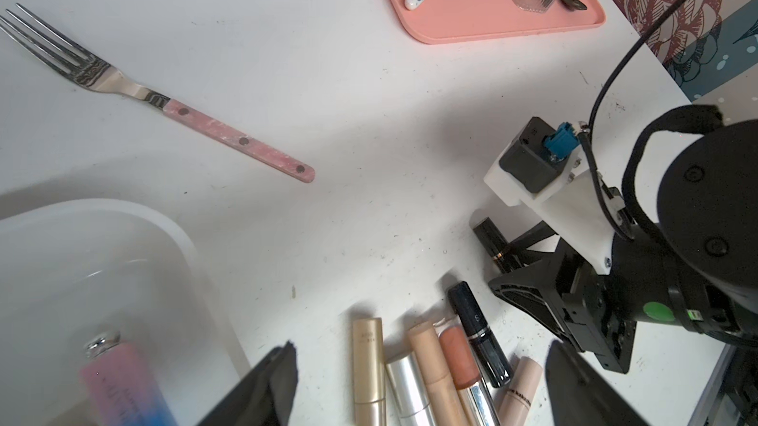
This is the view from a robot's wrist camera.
Compute the lateral displacement of the pink handle at (167, 107) from the center of the fingertips. (Unit: cm) Answer in a sentence.
Answer: In the left-right direction, the pink handle at (167, 107) is displaced from the claw by 18.8 centimeters left.
Along the approach axis, how far is the pink-and-blue tube at (126, 395) ahead of the jaws? (Unit: cm) Answer in a sentence.
Answer: The remaining forward travel before the fingers are even with the pink-and-blue tube at (126, 395) is 3.8 centimeters.
How far left/right must the TCP travel to sit in line with the pink-and-blue tube at (126, 395)? (Unit: cm) Answer in a sentence.
Answer: In the left-right direction, the pink-and-blue tube at (126, 395) is displaced from the claw by 15.2 centimeters left.
how far in front of the tool tip is the storage box at (66, 242), along the approach
(Unit: cm) Answer in a sentence.
Answer: The approach-axis offset between the TCP and the storage box at (66, 242) is 7.2 centimeters.
In which lateral direction, left or right, does the storage box at (66, 242) sit relative to the gripper? Answer in a sentence.
Answer: Measured against the claw, the storage box at (66, 242) lies left.
Along the approach direction, how far must the gripper still advance to reach the pink handle at (167, 107)? (Unit: cm) Answer in a sentence.
Answer: The gripper's remaining advance to be level with the pink handle at (167, 107) is 17.1 centimeters.
In the end effector's frame, what's the up/down move from the current aim to the pink handle at (167, 107)? (Unit: cm) Answer in a sentence.
Answer: In the eye-in-hand camera, the up/down gap between the gripper's aim and the pink handle at (167, 107) is 2.1 centimeters up.
